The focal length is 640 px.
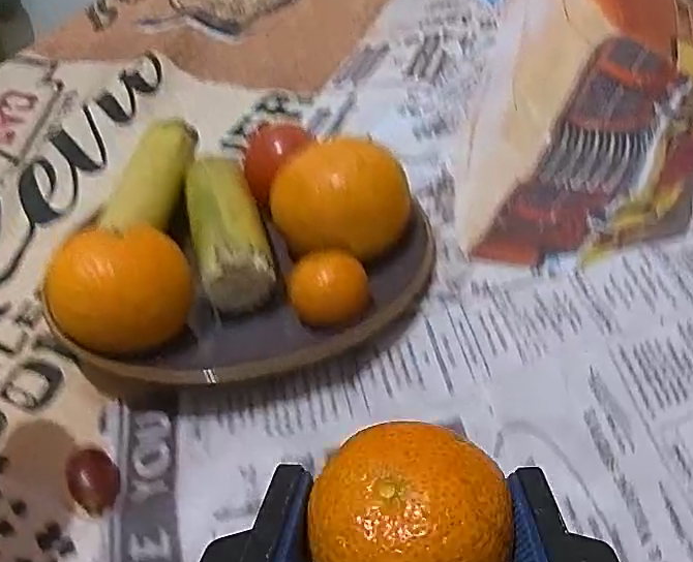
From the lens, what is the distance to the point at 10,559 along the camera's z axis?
0.211m

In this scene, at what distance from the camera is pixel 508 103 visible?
38.6 centimetres

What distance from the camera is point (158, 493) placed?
22.8 centimetres

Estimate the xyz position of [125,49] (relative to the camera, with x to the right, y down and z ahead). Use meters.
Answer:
(-0.199, -0.208, 0.521)

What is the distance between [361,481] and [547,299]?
0.644 ft

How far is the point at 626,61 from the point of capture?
398mm

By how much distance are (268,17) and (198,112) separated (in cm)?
14.1

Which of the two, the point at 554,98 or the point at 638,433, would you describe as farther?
the point at 554,98

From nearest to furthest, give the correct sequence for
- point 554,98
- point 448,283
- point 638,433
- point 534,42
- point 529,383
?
1. point 638,433
2. point 529,383
3. point 448,283
4. point 554,98
5. point 534,42

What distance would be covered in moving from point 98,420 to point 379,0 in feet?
1.447

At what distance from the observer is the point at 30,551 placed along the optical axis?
0.701 ft

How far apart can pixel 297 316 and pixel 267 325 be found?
0.014 m

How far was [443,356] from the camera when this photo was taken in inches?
10.29

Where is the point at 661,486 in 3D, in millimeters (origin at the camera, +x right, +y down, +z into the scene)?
(112, 72, 200)

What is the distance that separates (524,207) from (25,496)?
11.04 inches

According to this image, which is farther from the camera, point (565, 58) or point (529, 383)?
point (565, 58)

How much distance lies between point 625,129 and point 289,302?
23.5 cm

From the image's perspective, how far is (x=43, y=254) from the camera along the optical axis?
0.358 m

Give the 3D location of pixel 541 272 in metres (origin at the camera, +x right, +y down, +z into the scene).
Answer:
(0.090, -0.005, 0.288)

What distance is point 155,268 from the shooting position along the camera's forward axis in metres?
0.254

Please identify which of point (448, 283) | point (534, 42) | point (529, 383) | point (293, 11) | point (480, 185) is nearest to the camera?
point (529, 383)

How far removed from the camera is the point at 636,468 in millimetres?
207

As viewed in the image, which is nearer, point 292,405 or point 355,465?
point 355,465
